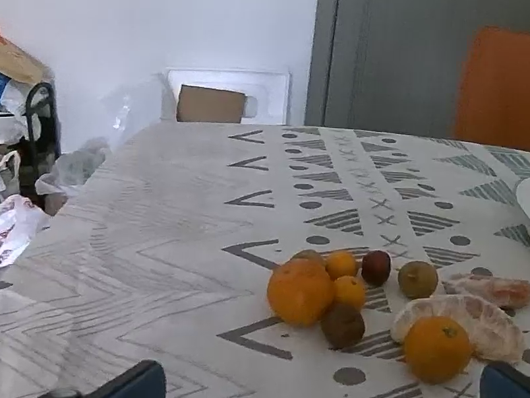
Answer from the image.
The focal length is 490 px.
Before the grasp: does the larger orange at (x=302, y=286) fit within a 0.9 in grip aperture? (Y/N)

N

What's the distance from my viewpoint to the larger orange at (x=302, y=286)? Measure in inches. Number only.

11.5

distance camera the brownish round fruit at (x=375, y=262)
Measure in inches. Number only.

13.7

